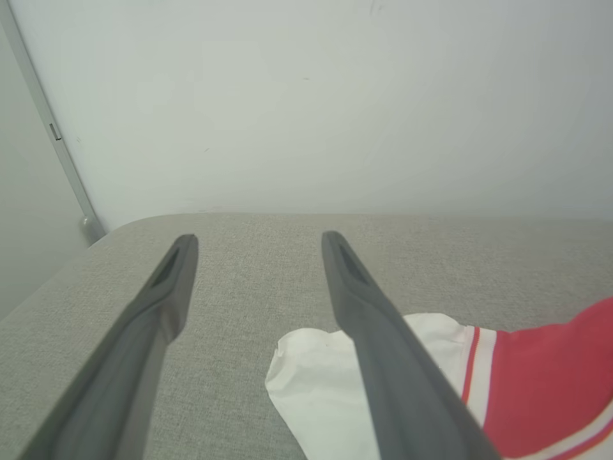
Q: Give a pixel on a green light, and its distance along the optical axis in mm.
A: I can't answer that: there isn't a green light in the photo.
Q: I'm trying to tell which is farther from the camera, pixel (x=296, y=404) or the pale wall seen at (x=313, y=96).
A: The pale wall seen at (x=313, y=96), it's more distant.
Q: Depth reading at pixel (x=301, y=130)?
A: It's about 573 mm away.
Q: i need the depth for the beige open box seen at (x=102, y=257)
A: I can't tell, because I don't see any beige open box.
